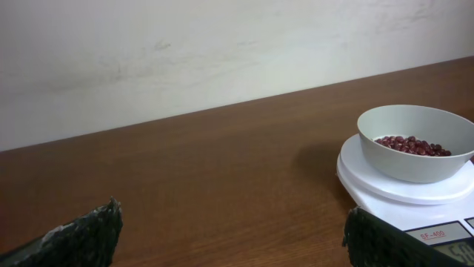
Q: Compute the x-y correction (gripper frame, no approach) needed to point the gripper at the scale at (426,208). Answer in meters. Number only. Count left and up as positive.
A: -0.203, -0.111
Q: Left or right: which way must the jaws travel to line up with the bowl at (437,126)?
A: right
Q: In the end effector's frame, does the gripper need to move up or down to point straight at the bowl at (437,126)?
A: down
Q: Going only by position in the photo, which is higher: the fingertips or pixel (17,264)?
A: The fingertips.
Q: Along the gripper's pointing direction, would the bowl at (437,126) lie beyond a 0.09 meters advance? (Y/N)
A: Y.
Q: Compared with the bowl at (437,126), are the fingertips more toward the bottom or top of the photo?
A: Bottom.
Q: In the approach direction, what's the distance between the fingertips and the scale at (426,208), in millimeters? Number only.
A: 123
